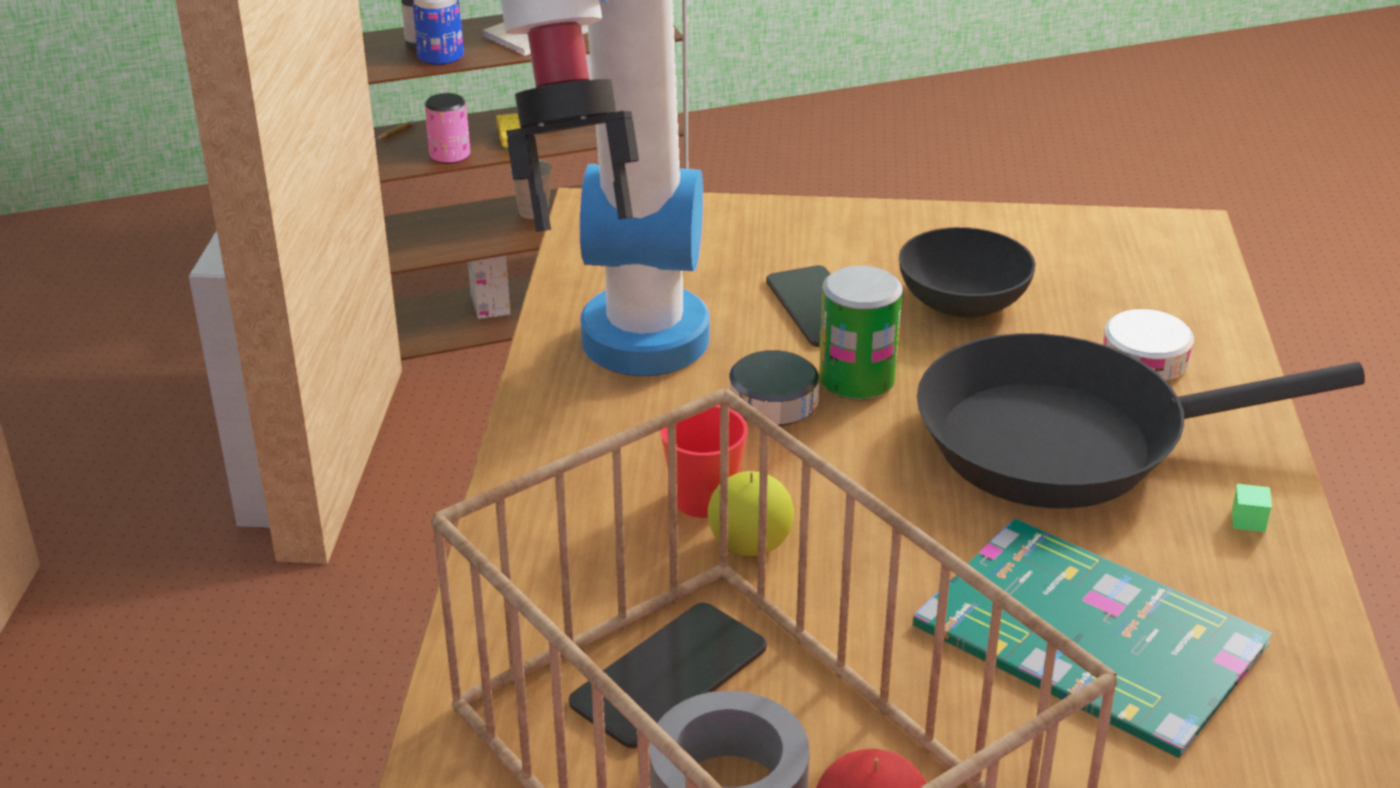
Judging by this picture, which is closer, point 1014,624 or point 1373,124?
point 1014,624

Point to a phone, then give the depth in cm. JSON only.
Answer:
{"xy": [674, 667], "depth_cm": 138.3}

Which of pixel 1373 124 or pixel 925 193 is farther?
pixel 1373 124

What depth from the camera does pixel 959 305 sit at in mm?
1772

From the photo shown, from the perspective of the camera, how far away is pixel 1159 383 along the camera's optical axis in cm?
164.4

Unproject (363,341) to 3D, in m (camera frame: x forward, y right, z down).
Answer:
(3.077, -0.583, -0.091)

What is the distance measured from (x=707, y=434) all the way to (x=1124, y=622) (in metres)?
0.393

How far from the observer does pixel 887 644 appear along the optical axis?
51.62 inches

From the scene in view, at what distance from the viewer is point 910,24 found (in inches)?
172.15

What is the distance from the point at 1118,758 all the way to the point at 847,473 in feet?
1.283

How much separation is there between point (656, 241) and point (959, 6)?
2.934m

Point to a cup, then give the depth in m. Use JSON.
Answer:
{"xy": [704, 466], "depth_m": 1.505}

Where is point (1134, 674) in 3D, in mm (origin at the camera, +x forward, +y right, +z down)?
(1372, 336, 217)

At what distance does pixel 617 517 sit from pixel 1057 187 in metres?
2.807

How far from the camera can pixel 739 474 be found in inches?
58.89

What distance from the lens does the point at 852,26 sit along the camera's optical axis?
432.2 centimetres

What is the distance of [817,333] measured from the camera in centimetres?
177.8

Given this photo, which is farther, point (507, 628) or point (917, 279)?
point (917, 279)

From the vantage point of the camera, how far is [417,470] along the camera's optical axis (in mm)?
3119
